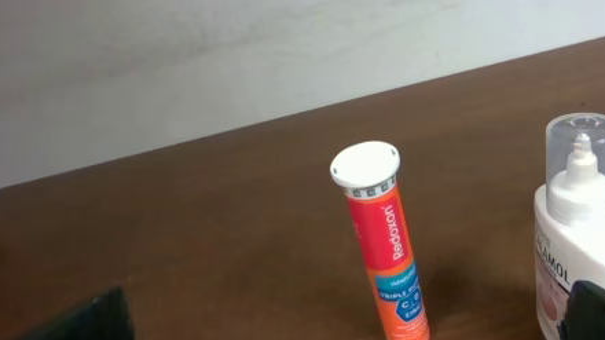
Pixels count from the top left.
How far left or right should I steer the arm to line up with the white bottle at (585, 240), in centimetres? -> right 10.5
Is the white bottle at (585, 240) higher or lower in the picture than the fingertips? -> higher
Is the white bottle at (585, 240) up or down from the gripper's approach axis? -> down
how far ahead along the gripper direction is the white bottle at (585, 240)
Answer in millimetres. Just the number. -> 90
